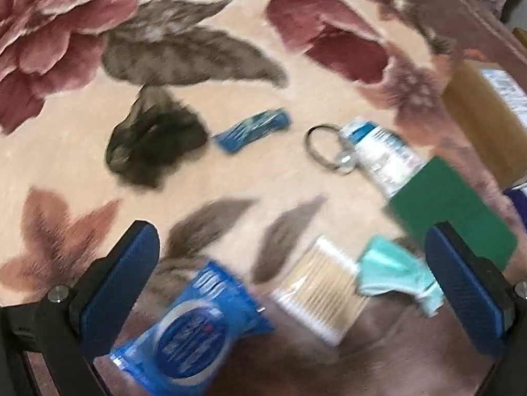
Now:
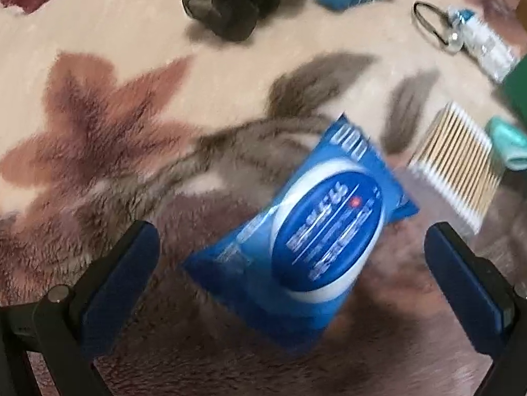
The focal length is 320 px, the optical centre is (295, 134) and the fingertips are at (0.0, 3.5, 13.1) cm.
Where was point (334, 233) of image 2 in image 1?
[192, 347]
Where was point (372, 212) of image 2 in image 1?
[219, 335]
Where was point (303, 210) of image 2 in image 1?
[172, 330]
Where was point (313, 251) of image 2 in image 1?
[179, 355]
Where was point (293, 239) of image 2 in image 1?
[167, 347]
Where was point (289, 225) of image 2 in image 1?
[164, 338]
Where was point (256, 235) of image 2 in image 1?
[146, 341]
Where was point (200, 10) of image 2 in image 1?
[119, 168]
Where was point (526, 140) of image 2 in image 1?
[401, 258]
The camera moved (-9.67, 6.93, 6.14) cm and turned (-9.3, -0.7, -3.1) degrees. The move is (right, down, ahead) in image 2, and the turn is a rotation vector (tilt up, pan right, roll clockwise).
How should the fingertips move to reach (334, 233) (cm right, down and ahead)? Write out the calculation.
Same point in image 1: (192, 347)
Lens distortion: too large to triangulate
Depth ≈ 14.6 cm
Right of the camera ≈ 1.8 cm
Down from the camera ≈ 4.7 cm
Offset = (right, down, depth) - fingertips = (1.8, 4.7, 14.6) - (0.0, 3.5, 13.1) = (1.8, 1.2, 1.5) cm
Between the fingers? maybe
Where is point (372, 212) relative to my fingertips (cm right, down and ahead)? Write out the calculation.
Same point in image 1: (219, 335)
Lens distortion: too large to triangulate
Depth ≈ 15.3 cm
Right of the camera ≈ 3.8 cm
Down from the camera ≈ 3.9 cm
Offset = (right, down, depth) - fingertips = (3.8, 3.9, 15.3) - (0.0, 3.5, 13.1) = (3.8, 0.4, 2.2) cm
Between the fingers? no
